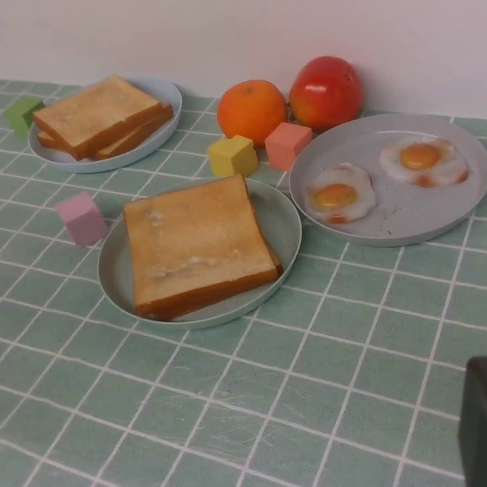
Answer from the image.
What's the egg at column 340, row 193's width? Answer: About 67 mm
